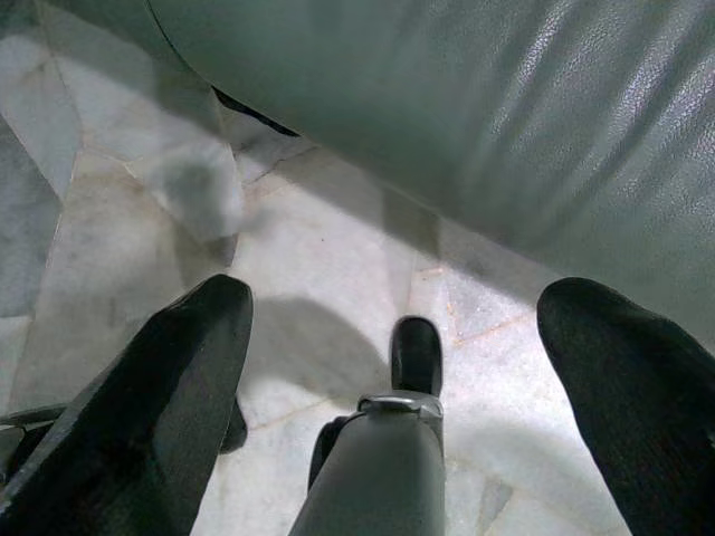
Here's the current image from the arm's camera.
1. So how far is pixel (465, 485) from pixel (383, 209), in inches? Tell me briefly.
Going straight from pixel (465, 485) to pixel (383, 209) covers 16.1 in.
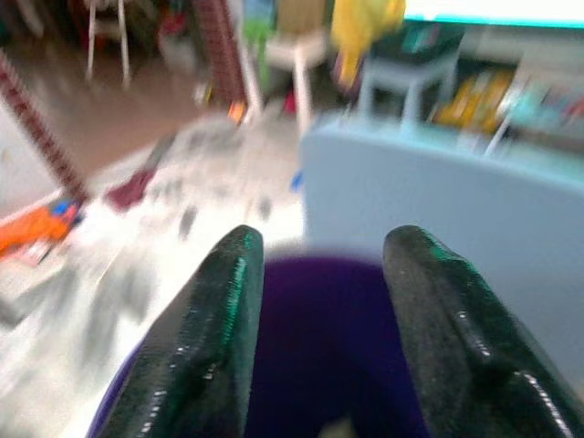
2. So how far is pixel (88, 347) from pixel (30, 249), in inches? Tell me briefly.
Going straight from pixel (88, 347) to pixel (30, 249) covers 21.3 in.
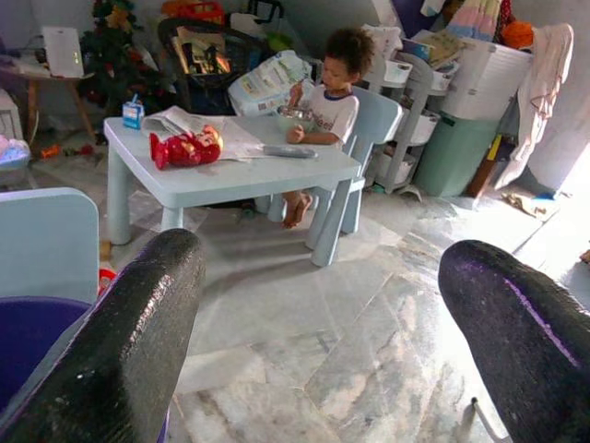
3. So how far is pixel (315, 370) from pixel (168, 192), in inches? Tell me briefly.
Going straight from pixel (315, 370) to pixel (168, 192) covers 25.2 in.
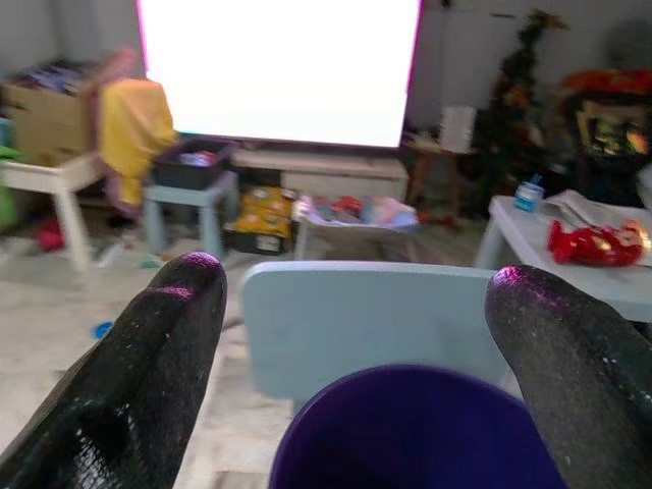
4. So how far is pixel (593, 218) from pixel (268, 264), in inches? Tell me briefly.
Going straight from pixel (593, 218) to pixel (268, 264) covers 37.6 in.
